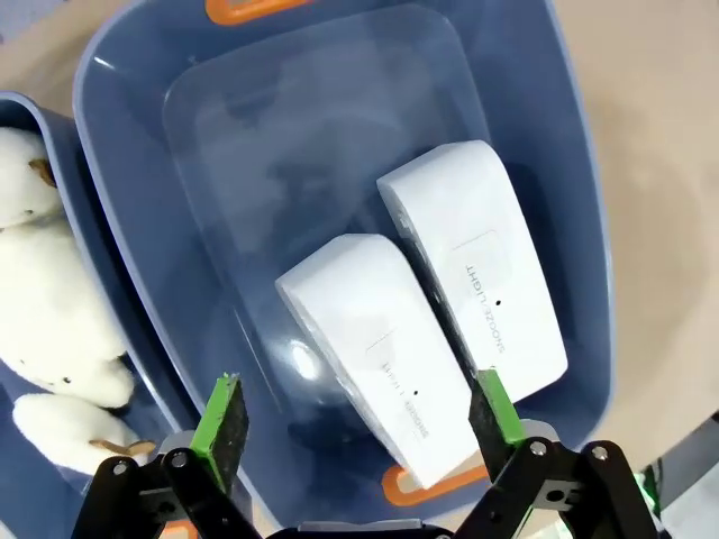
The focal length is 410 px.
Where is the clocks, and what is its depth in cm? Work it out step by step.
Position in the image: (387, 349)
Endpoints: (344, 388), (438, 325)
Apparent size = √((438 − 344)² + (388 − 325)²) = 113 px
Actual size ≈ 5.2 cm
Distance from the camera = focal length × actual size / apparent size = 410 × 5.2 / 113 = 18.9 cm
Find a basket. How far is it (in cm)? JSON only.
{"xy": [316, 134], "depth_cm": 21.9}
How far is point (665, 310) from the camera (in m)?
0.31
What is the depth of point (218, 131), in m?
0.21
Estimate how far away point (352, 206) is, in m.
0.23
